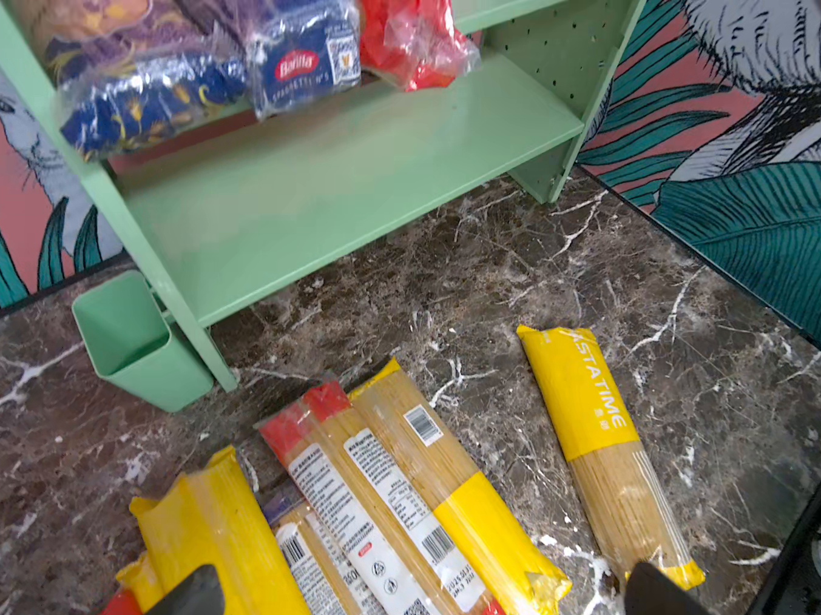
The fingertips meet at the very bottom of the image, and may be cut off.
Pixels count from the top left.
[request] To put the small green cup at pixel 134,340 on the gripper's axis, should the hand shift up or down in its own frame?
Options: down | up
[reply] down
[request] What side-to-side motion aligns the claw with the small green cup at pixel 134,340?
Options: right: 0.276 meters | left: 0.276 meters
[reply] left: 0.276 meters
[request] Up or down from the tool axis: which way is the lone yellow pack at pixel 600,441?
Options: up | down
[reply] down
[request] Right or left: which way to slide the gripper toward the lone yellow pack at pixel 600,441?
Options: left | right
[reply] right
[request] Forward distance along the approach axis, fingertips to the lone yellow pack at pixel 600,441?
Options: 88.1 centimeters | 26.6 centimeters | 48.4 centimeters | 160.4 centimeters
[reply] 26.6 centimeters
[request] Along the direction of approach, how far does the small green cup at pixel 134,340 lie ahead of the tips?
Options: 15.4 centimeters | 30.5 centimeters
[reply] 30.5 centimeters
